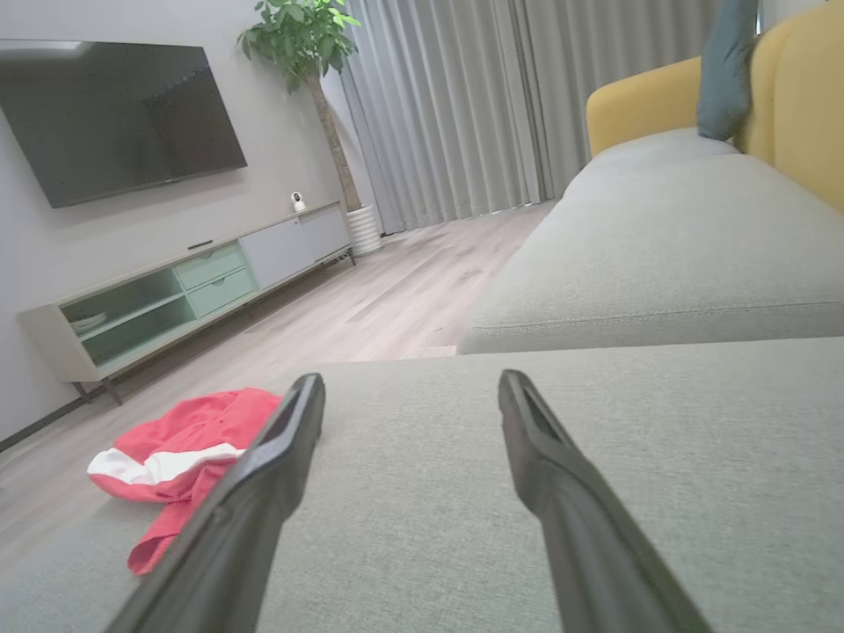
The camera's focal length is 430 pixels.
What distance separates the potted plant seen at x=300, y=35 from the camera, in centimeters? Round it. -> 291
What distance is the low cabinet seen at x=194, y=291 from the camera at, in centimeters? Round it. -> 218
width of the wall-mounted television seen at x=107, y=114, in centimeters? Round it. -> 73
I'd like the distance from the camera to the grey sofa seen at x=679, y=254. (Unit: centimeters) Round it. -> 59
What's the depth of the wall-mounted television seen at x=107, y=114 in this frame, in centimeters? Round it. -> 207
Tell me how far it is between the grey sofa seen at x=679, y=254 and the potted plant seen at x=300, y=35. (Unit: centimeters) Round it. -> 327
